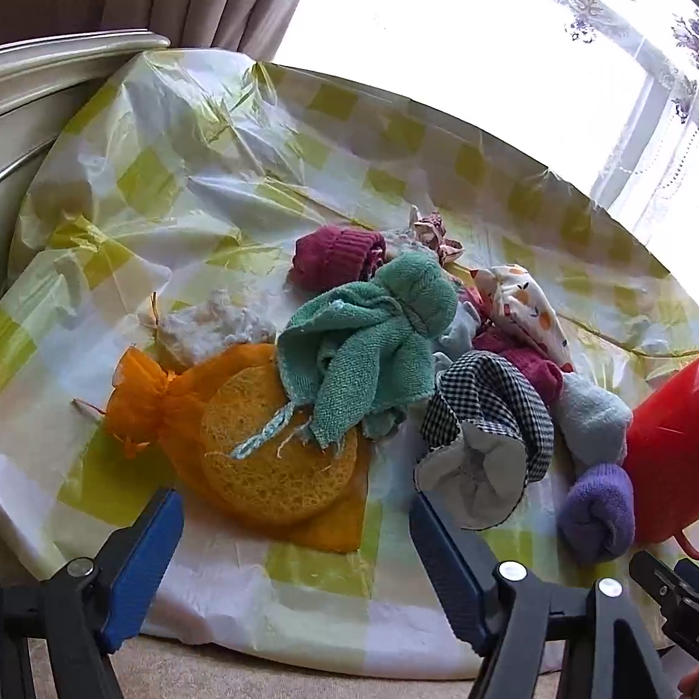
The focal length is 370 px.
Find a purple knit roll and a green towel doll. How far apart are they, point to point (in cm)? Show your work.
Purple knit roll: at (595, 521), depth: about 17.4 cm
Green towel doll: at (353, 352), depth: about 18.2 cm
Offset in the image plane: about 19.8 cm
Depth offset = 18.2 - 17.4 = 0.8 cm
Distance = sqrt(offset in the image plane^2 + depth offset^2) = sqrt(19.8^2 + 0.8^2) = 19.8 cm
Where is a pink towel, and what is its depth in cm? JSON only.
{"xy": [544, 377], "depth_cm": 23.1}
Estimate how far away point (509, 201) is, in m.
0.453
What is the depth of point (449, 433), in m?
0.196
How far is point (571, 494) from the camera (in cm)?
19.8
